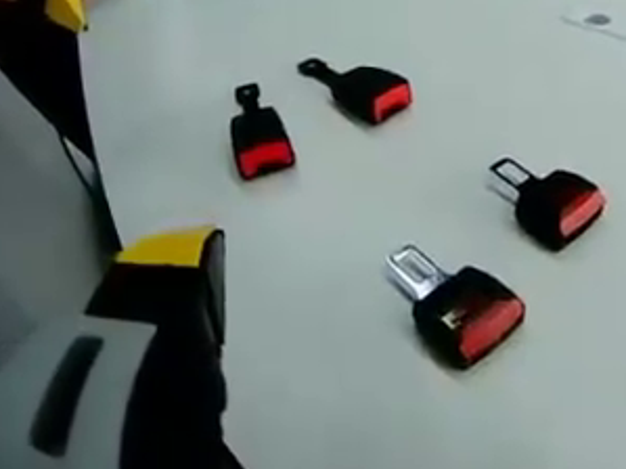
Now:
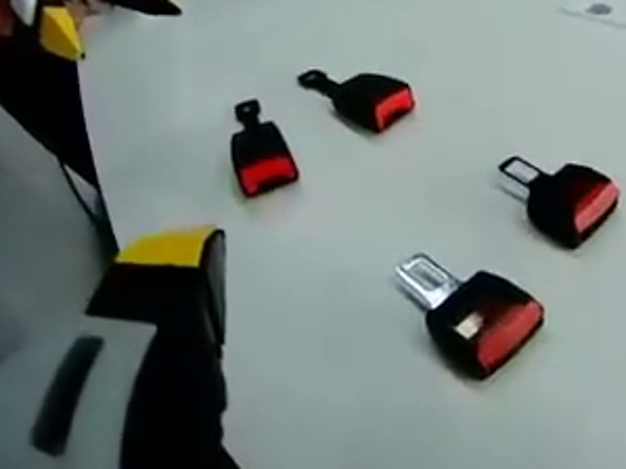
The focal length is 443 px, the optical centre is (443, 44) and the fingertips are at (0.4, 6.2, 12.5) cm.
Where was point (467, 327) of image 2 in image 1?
[451, 319]
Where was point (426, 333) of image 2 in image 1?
[412, 324]
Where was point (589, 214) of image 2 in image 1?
[574, 220]
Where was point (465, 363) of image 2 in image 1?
[448, 353]
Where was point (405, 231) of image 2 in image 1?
[396, 223]
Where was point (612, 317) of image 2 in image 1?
[591, 318]
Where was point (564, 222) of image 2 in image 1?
[550, 226]
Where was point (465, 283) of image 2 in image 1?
[452, 277]
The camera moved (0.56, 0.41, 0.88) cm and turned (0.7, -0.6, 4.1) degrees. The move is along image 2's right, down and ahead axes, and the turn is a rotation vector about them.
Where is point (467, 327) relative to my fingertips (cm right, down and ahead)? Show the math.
In image 1: (451, 319)
Lens distortion: too large to triangulate
Depth by eye ≈ 18.6 cm
Right of the camera ≈ 1.2 cm
Down from the camera ≈ 14.0 cm
From the fingertips = (right, down, depth) - fingertips = (1.2, 14.0, 18.6) - (0.4, 6.2, 12.5) = (0.8, 7.8, 6.1) cm
Between the fingers? no
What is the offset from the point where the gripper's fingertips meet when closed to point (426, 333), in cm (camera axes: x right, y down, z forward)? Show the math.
In image 1: (412, 324)
Lens distortion: too large to triangulate
Depth by eye ≈ 20.8 cm
Right of the camera ≈ -1.0 cm
Down from the camera ≈ 16.1 cm
From the fingertips = (right, down, depth) - fingertips = (-1.0, 16.1, 20.8) - (0.4, 6.2, 12.5) = (-1.4, 9.9, 8.3) cm
Between the fingers? no
